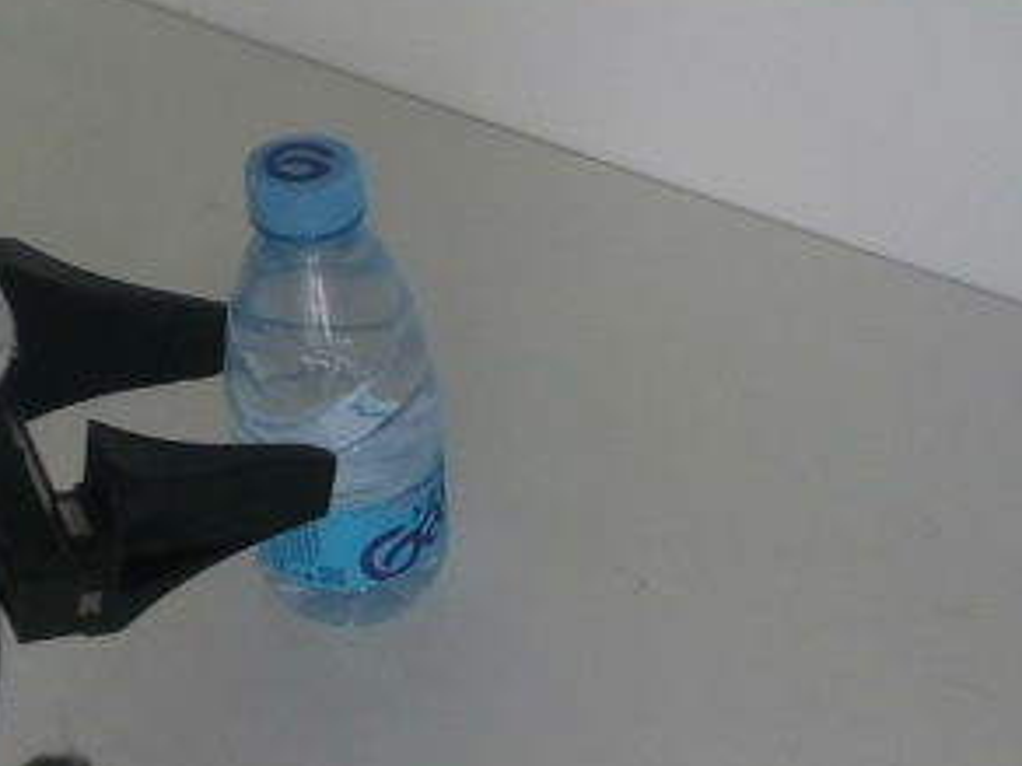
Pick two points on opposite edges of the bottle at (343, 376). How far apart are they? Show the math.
Physical size ≈ 6.2 cm
Edge pixels: (229, 394), (433, 363)
Size in the image = √((433 - 229)² + (394 - 363)²) = 206 px
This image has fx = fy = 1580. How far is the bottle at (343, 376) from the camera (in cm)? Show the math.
Distance = focal length × physical size / size in the image = 1580 × 6.2 / 206 = 47.6 cm
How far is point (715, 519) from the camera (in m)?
0.563
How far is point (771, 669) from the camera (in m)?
0.516
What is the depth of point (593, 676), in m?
0.514
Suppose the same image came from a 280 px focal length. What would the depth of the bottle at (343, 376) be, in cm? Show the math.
Distance = focal length × physical size / size in the image = 280 × 6.2 / 206 = 8.4 cm
